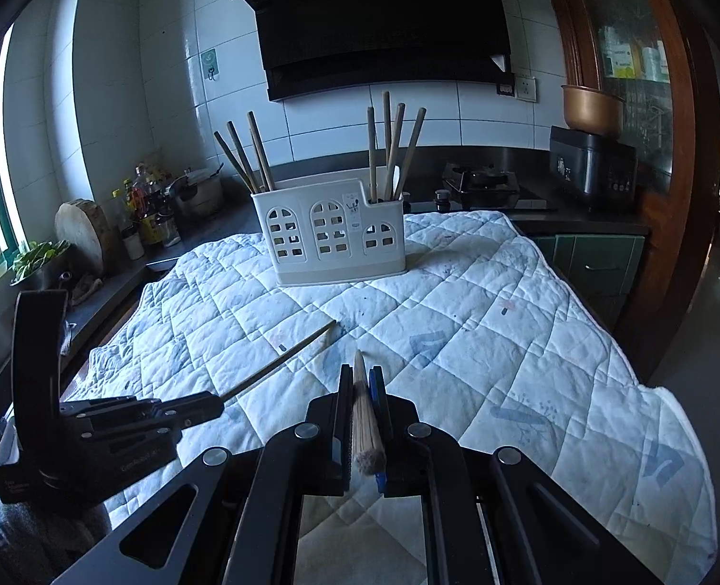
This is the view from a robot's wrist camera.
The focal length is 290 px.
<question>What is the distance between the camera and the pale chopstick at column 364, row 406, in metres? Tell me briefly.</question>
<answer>About 0.093 metres.</answer>
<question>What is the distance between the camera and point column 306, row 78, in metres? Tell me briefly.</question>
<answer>About 0.828 metres.</answer>
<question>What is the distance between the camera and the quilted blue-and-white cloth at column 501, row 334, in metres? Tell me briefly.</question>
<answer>About 0.284 metres.</answer>
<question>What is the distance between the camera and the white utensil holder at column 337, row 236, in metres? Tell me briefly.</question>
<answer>About 0.381 metres.</answer>
